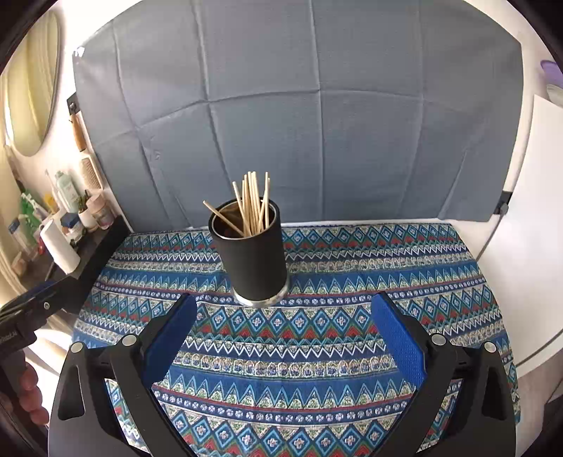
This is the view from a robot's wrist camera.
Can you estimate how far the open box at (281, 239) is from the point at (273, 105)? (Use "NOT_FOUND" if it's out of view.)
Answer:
NOT_FOUND
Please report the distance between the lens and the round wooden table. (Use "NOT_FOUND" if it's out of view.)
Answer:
NOT_FOUND
Is the point at (224, 302) farther from the camera than the blue patterned cloth at (334, 336), or is it the other way around? (Use "NOT_FOUND" if it's out of view.)
Answer:
the point at (224, 302)
